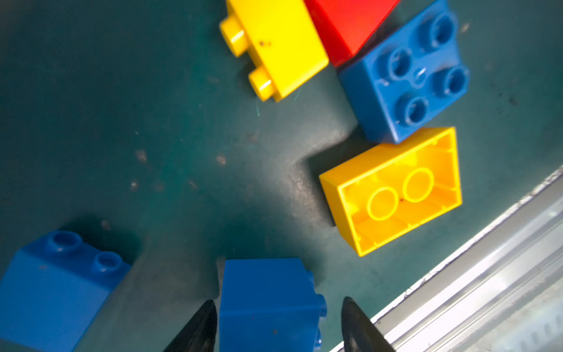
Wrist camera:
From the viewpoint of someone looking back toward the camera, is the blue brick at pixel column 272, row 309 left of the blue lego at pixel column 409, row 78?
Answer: No
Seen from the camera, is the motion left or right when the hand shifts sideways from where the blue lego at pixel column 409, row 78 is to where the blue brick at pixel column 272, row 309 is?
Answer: Left
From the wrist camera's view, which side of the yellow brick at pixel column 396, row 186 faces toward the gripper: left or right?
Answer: Left
